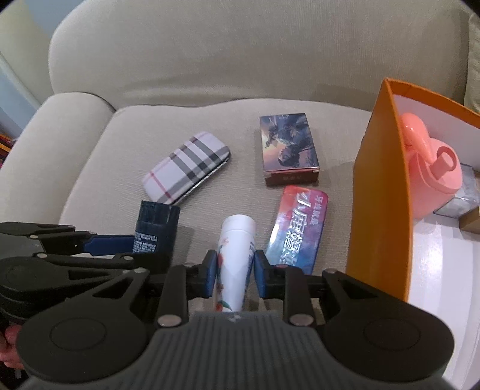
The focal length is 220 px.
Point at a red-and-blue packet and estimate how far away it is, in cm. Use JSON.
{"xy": [294, 243], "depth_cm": 18.6}
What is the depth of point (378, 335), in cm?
4.2
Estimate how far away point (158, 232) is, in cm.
17.7
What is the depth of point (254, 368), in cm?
3.7
